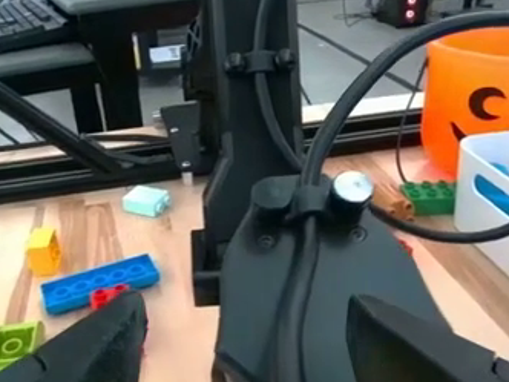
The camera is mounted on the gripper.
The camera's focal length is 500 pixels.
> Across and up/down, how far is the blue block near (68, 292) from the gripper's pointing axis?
left: 118 mm; down: 137 mm
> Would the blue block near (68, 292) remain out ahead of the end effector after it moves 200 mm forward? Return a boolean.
true
